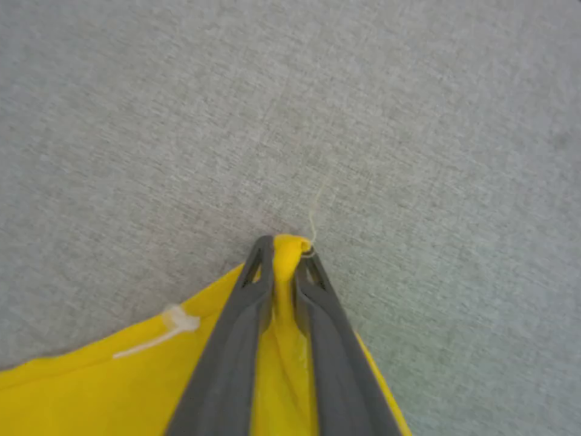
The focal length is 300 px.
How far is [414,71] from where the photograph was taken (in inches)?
4.54

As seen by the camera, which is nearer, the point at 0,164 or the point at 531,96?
the point at 0,164

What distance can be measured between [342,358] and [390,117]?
86 millimetres

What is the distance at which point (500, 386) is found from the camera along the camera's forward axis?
10.8 centimetres

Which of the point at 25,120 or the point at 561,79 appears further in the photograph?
the point at 561,79

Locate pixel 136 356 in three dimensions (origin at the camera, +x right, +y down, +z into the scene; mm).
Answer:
(-51, 46, 95)

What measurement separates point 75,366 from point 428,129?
0.489ft

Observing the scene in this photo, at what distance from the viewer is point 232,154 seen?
0.347ft

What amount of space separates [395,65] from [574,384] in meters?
0.134

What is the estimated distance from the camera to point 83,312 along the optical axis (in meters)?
0.098

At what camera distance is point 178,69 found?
107mm

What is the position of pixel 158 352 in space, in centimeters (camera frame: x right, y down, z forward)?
(-4.3, 4.4, 9.5)

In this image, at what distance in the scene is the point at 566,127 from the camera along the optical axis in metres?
0.120

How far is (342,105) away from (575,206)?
0.316ft

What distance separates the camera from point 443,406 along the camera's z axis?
105mm

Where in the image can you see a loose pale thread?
[313,232]

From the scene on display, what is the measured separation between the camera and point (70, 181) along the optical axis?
10.0 centimetres
